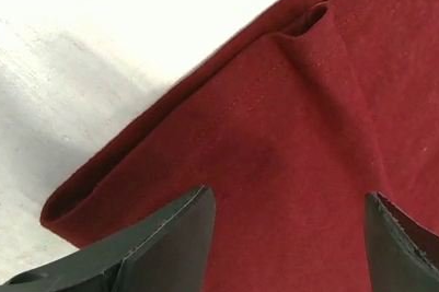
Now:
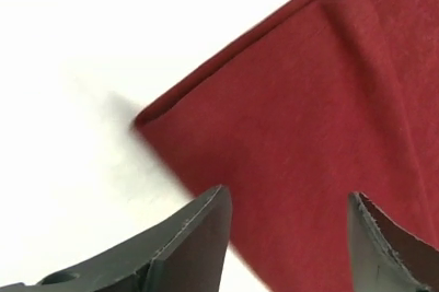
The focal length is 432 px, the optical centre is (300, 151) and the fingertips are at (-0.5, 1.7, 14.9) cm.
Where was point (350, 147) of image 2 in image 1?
[315, 186]
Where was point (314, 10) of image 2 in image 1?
[268, 43]
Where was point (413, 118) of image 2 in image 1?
[386, 141]
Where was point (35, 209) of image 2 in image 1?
out of view
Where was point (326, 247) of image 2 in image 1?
[290, 290]
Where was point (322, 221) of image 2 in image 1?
[285, 266]
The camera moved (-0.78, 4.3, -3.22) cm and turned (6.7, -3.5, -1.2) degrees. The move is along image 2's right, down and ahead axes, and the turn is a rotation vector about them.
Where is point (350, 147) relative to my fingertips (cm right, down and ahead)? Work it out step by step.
Match in image 1: (315, 186)
Lens distortion: small
Without the rotation = (315, 186) rotated by (-6.7, 3.5, 1.2) degrees = (341, 238)
Disparity in y = 238 - 147 = 91 px
Pixels from centre = 238 - 151 = 87 px
Depth = (focal length * move down - pixels from centre * move ahead) / disparity = (432 * 4.3 - 87 * (-3.22)) / 91 = (1857.6 - (-280.14)) / 91 = 2137.74 / 91 = 23.5 cm
Right of the camera = (x - centre x) * depth / focal length = (350 - 300) * 23.5 / 432 = 2.7 cm
Down from the camera = (y - centre y) * depth / focal length = (147 - 151) * 23.5 / 432 = -0.2 cm
Offset = (right, down, depth) - fingertips = (2.7, -0.2, 23.5) - (-0.5, 1.7, 14.9) = (3.2, -1.9, 8.6) cm
Would closing now pinch that exact spot? no
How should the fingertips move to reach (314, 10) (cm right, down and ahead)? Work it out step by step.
Match in image 1: (268, 43)
Lens distortion: small
Without the rotation = (268, 43) rotated by (-6.7, 3.5, 1.2) degrees = (297, 95)
Disparity in y = 95 - 10 = 85 px
Pixels from centre = 95 - 151 = -56 px
Depth = (focal length * move down - pixels from centre * move ahead) / disparity = (432 * 4.3 - (-56) * (-3.22)) / 85 = (1857.6 - 180.32) / 85 = 1677.28 / 85 = 19.7 cm
Right of the camera = (x - centre x) * depth / focal length = (314 - 300) * 19.7 / 432 = 0.6 cm
Down from the camera = (y - centre y) * depth / focal length = (10 - 151) * 19.7 / 432 = -6.4 cm
Offset = (right, down, depth) - fingertips = (0.6, -6.4, 19.7) - (-0.5, 1.7, 14.9) = (1.1, -8.1, 4.8) cm
Would closing now pinch that exact spot? no
